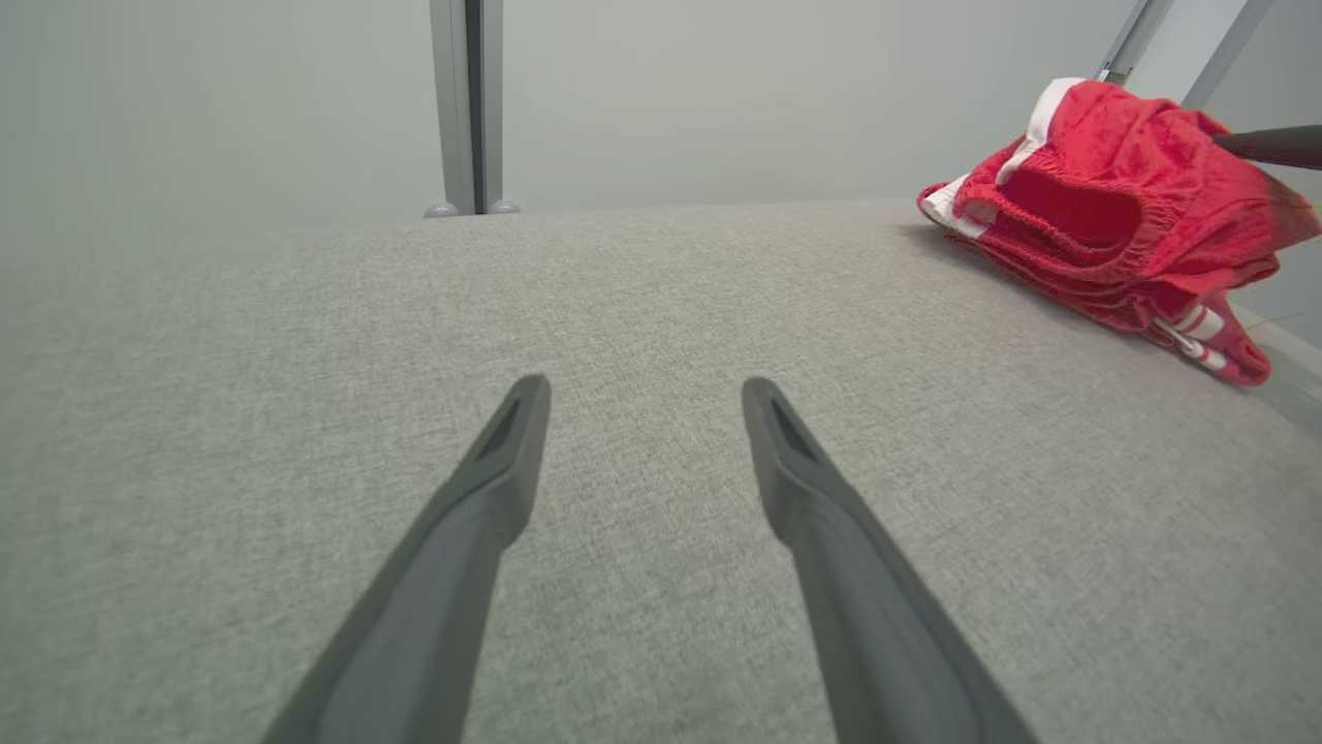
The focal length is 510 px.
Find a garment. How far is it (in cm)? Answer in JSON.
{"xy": [1094, 206], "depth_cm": 27.2}
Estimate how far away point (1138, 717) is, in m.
0.12
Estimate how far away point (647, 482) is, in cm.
15.5
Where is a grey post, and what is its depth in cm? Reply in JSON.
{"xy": [458, 103], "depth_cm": 53.3}
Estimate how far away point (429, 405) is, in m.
0.17
